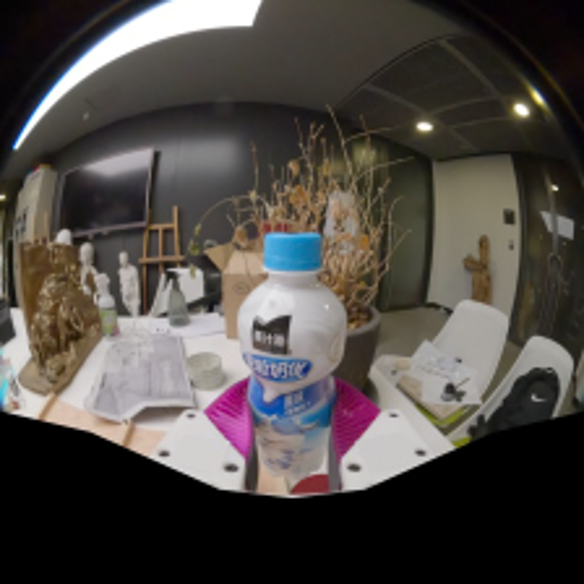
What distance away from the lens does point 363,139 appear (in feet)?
8.231

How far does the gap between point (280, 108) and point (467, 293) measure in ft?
12.151

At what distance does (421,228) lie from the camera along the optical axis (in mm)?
3192

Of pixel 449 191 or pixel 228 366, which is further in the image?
pixel 449 191

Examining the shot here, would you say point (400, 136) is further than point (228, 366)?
Yes

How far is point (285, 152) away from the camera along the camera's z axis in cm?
224.3

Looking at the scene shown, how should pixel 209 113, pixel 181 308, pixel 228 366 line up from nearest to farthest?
pixel 228 366 < pixel 181 308 < pixel 209 113

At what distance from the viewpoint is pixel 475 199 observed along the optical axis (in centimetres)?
236.3

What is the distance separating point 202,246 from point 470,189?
3874 mm

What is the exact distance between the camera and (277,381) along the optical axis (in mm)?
93

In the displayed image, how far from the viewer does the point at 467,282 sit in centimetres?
274.0

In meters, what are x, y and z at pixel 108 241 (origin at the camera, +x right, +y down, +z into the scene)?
(-2.053, -0.549, 1.835)

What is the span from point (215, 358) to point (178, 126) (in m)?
2.647

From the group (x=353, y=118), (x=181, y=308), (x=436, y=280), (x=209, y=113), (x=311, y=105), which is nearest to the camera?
(x=181, y=308)

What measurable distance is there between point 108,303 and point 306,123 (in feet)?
9.059

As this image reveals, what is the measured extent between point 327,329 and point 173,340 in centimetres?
67.5

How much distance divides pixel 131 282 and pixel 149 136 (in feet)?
5.522

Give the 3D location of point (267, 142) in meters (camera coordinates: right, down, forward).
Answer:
(-0.295, -1.671, 2.155)

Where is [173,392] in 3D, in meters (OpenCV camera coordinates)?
(-0.251, 0.212, 0.393)

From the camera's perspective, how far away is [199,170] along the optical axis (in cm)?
202.3

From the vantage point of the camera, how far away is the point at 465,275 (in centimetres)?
279.1

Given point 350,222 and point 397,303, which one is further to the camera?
point 397,303

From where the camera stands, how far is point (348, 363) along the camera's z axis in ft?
1.006
